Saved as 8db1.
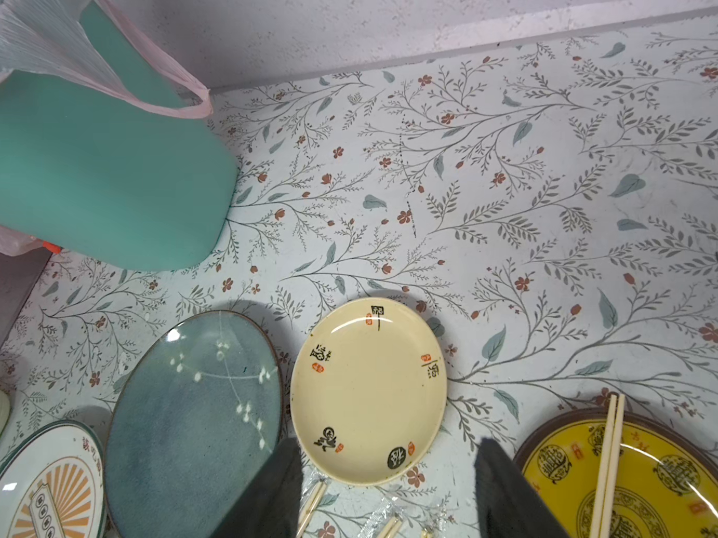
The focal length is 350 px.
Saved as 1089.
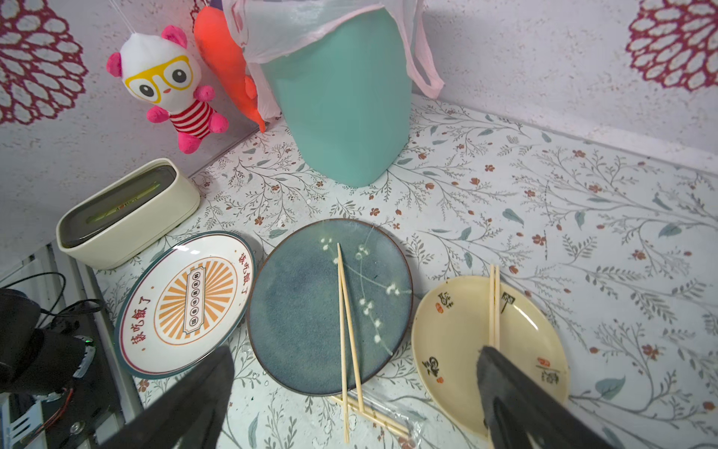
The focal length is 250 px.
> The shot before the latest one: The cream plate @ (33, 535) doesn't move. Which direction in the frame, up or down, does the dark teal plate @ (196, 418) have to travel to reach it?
down
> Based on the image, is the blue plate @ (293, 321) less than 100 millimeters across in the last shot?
No
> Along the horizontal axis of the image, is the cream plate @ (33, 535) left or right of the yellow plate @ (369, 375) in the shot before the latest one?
left
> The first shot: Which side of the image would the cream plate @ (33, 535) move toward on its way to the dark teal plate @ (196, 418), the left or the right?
right
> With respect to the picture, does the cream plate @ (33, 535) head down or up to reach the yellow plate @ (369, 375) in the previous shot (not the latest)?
up
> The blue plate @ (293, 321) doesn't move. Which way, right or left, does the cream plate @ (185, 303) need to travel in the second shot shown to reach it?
right
